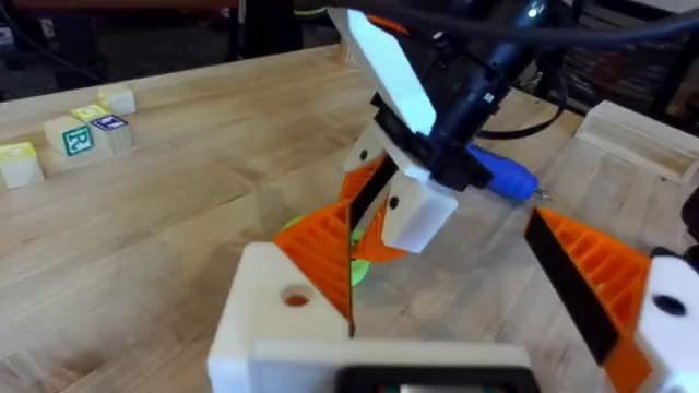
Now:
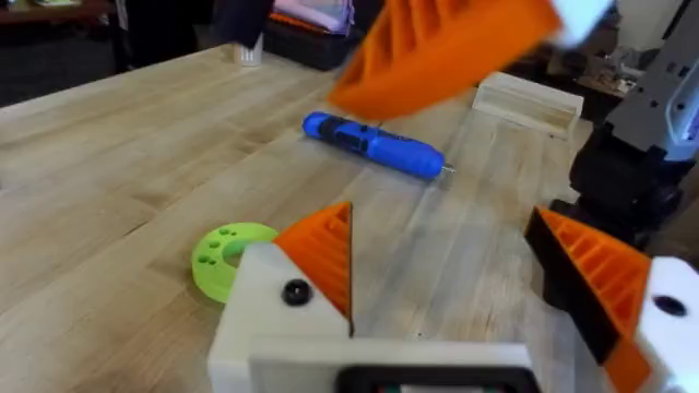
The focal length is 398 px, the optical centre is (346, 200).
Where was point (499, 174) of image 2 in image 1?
[596, 209]
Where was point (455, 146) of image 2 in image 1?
[551, 173]
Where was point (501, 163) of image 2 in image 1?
[600, 198]
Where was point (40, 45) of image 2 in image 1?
[170, 30]
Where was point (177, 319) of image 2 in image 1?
hidden
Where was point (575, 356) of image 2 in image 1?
out of view
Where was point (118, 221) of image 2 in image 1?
[220, 189]
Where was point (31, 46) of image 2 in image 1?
[162, 30]
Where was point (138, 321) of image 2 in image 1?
[226, 280]
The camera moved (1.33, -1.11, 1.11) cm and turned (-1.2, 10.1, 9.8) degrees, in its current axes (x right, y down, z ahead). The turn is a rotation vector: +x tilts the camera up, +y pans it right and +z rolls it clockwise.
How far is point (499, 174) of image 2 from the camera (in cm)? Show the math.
Same point in image 1: (596, 209)
Lens distortion: small
Corrected for the turn = (596, 209) rotated by (1.2, -10.1, -9.8) degrees = (505, 167)
Parallax in y = 167 - 174 = -7 px, too small to triangulate
Estimated depth ~ 59.7 cm
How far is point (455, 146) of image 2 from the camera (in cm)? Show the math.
Same point in image 1: (551, 173)
Lens distortion: small
Corrected for the turn = (551, 173) rotated by (1.2, -10.1, -9.8) degrees = (462, 140)
Parallax in x = 462 - 455 = 7 px, too small to triangulate
Estimated depth ~ 64.6 cm
